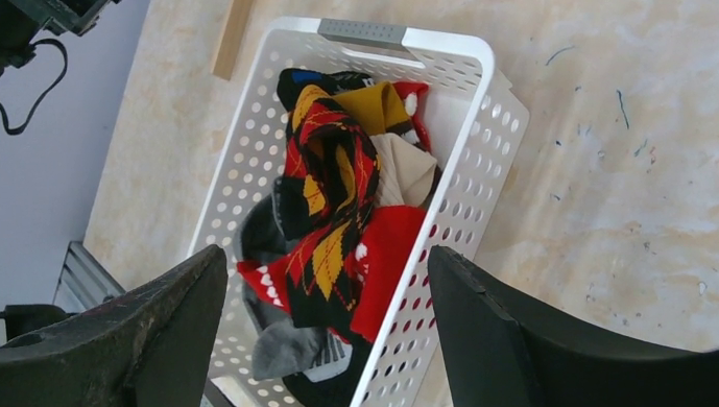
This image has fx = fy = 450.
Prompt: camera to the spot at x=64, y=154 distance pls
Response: 73.3cm

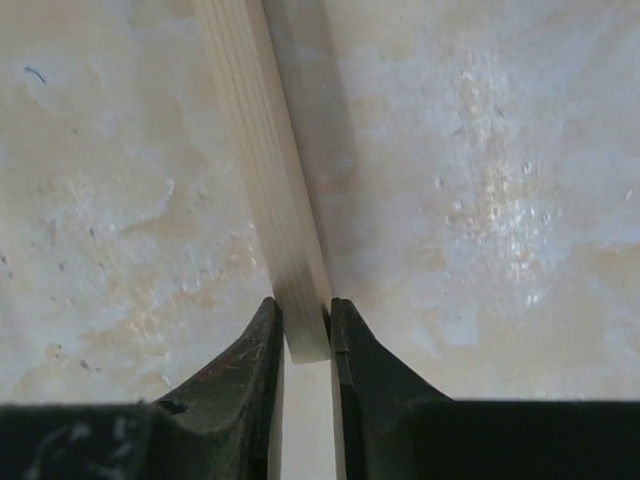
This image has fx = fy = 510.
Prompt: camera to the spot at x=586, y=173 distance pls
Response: 14.5cm

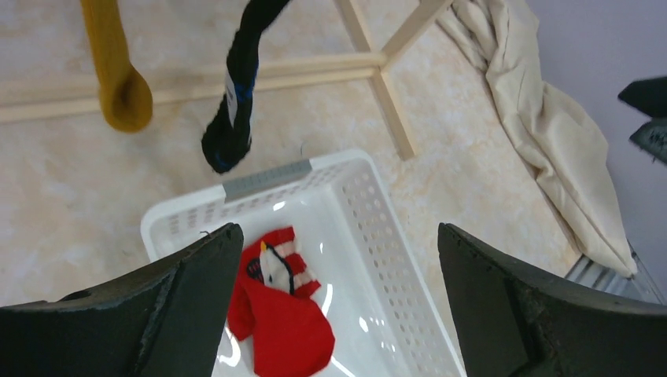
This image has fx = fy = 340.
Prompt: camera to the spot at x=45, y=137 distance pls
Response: 29.9cm

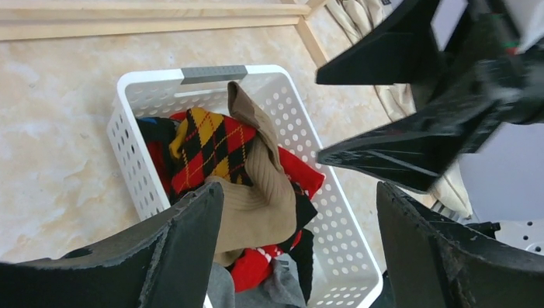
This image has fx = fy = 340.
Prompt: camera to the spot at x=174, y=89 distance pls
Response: 33.5cm

